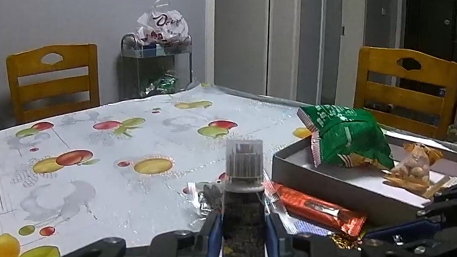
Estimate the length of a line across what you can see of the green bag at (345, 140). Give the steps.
Real size ~ 7.9 cm
Edge pixels: (344, 166), (347, 107)
Size in pixels = sqrt((347 - 344)**2 + (166 - 107)**2) = 59 px
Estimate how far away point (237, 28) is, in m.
2.789
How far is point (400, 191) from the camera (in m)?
0.367
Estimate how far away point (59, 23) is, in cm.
125.7
